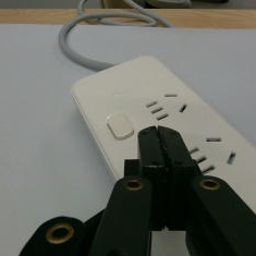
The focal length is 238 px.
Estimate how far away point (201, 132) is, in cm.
12.9
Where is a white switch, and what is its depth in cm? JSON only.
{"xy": [120, 126], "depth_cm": 13.6}
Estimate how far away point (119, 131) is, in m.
0.13
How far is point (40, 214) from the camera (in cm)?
13.8
